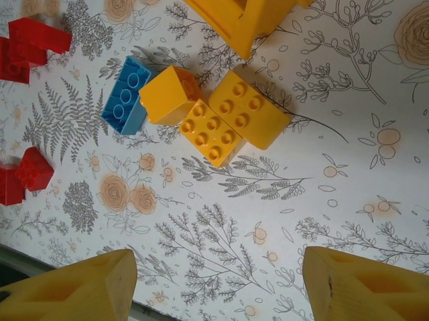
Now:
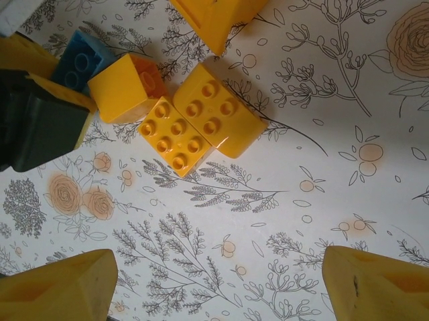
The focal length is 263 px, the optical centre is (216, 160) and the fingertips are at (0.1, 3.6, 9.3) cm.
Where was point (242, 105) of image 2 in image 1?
[268, 102]
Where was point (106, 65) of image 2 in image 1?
[153, 77]
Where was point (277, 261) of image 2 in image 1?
[307, 245]
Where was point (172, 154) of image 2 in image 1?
[208, 147]
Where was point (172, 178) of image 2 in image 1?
[208, 172]
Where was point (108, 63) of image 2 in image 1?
[154, 75]
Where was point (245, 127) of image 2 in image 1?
[271, 120]
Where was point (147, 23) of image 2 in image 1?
[186, 42]
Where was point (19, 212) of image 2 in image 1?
[75, 211]
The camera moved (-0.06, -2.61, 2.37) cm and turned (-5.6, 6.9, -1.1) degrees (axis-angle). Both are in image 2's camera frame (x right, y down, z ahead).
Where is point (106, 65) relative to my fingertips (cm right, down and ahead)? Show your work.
Match in image 1: (153, 77)
Lens distortion: small
Without the rotation = (153, 77) rotated by (5.6, -6.9, 1.1) degrees = (117, 42)
Shift in y = 42 - 65 = -23 px
Pixels from centre = 42 - 160 = -118 px
Depth = (focal length × move down - pixels from centre × move ahead) / shift = (263 × (-2.61) - (-118) × 2.37) / (-23) = (-686.43 - (-279.66)) / (-23) = -406.77 / (-23) = 17.7 cm
Right of the camera = (x - centre x) × depth / focal length = (106 - 216) × 17.7 / 263 = -7.4 cm
Down from the camera = (y - centre y) × depth / focal length = (65 - 160) × 17.7 / 263 = -6.4 cm
Offset = (right, down, depth) - fingertips = (-7.4, -6.4, 17.7) - (0.1, 3.6, 9.3) = (-7.5, -10.0, 8.4) cm
Between the fingers? no
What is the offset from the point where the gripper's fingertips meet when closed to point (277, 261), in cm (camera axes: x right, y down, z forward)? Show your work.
Match in image 1: (307, 245)
Lens distortion: small
Without the rotation = (307, 245) rotated by (5.6, -6.9, 1.1) degrees = (270, 216)
Shift in y = 216 - 261 = -45 px
Pixels from centre = 216 - 160 = 56 px
Depth = (focal length × move down - pixels from centre × move ahead) / shift = (263 × (-2.61) - 56 × 2.37) / (-45) = (-686.43 - 132.72) / (-45) = -819.15 / (-45) = 18.2 cm
Right of the camera = (x - centre x) × depth / focal length = (277 - 216) × 18.2 / 263 = 4.2 cm
Down from the camera = (y - centre y) × depth / focal length = (261 - 160) × 18.2 / 263 = 7.0 cm
Offset = (right, down, depth) - fingertips = (4.2, 7.0, 18.2) - (0.1, 3.6, 9.3) = (4.1, 3.4, 8.9) cm
Between the fingers? no
